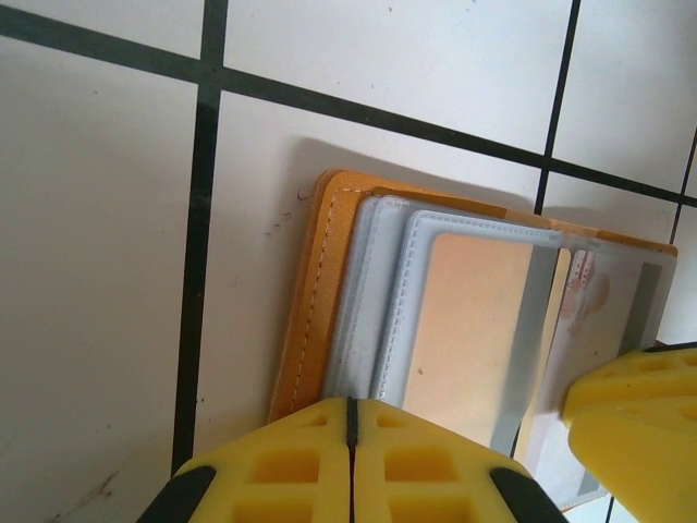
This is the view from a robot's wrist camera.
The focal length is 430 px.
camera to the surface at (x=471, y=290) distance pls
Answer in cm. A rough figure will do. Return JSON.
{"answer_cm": 10}
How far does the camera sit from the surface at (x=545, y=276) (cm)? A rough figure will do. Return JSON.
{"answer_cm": 11}
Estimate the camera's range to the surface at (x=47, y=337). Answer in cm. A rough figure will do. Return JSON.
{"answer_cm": 7}
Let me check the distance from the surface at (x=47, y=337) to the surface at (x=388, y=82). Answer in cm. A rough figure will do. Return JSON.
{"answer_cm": 8}
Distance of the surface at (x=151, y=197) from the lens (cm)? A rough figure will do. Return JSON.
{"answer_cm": 7}
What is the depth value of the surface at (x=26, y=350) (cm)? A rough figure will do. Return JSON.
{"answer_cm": 7}
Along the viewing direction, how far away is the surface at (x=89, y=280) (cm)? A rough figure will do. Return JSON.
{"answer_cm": 7}
